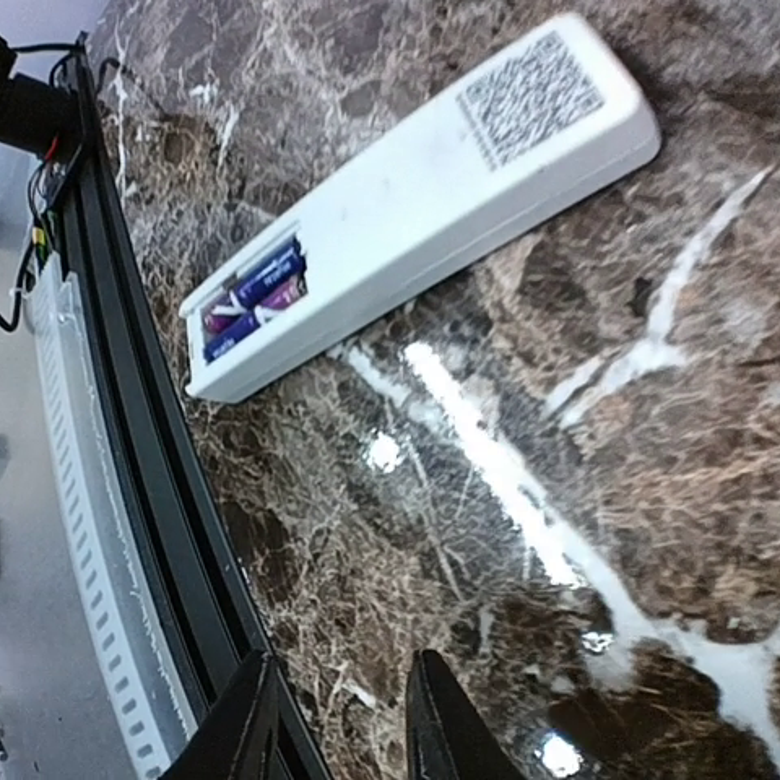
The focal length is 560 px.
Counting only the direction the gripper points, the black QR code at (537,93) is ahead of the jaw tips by 5.5 centimetres.
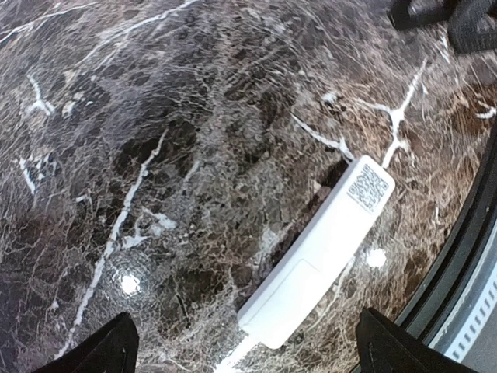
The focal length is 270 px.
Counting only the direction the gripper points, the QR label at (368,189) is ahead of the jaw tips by 9.5 centimetres.
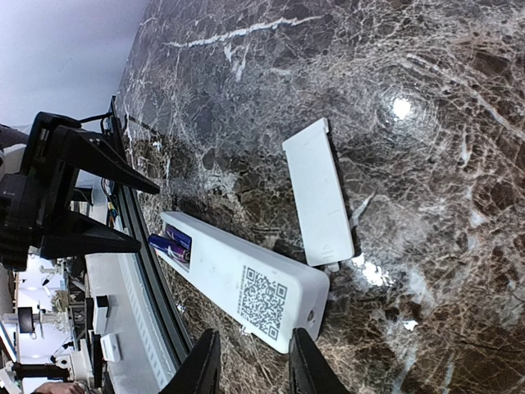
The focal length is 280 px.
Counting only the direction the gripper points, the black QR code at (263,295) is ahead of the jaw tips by 2.1 centimetres.
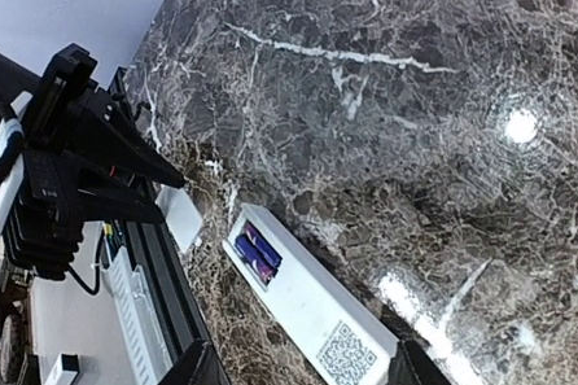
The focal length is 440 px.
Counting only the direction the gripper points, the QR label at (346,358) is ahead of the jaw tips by 6.1 centimetres.
